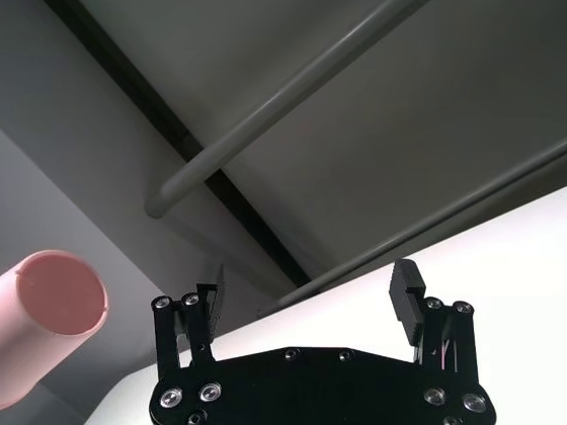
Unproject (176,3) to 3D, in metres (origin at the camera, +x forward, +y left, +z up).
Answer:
(0.864, 0.231, 0.452)

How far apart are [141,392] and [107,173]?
1.377 ft

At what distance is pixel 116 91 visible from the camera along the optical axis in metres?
0.966

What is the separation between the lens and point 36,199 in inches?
27.55

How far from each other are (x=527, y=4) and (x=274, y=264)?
80.5 centimetres

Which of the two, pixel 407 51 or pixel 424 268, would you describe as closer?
pixel 424 268

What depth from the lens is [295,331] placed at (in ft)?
1.681

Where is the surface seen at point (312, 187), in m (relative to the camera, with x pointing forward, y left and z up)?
(0.979, -0.070, 0.060)

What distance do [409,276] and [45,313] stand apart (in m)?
0.174

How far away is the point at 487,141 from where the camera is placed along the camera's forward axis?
2.804 feet

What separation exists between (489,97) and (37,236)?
3.041 ft

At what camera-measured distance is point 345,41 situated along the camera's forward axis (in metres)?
0.625

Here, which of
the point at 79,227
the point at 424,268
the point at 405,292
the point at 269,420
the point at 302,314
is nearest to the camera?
the point at 269,420

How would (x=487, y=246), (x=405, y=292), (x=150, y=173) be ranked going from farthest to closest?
(x=150, y=173), (x=487, y=246), (x=405, y=292)

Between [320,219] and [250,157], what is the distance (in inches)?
9.18

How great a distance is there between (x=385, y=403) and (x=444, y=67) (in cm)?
83.9

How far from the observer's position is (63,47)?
2.947 feet

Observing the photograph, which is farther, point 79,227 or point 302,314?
point 79,227

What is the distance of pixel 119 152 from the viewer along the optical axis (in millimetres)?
855

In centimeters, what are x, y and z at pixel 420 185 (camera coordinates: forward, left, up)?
(92.5, -31.7, 6.2)

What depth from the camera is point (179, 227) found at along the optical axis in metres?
0.880

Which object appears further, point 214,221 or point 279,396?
point 214,221

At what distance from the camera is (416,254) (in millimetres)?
464
